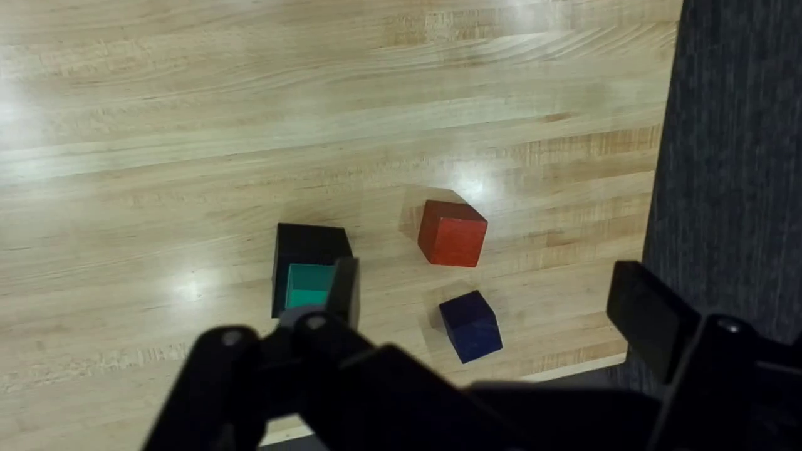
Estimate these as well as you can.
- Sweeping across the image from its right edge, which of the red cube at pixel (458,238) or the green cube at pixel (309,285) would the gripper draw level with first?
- the red cube
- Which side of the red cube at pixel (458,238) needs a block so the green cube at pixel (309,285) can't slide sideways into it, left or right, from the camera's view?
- left
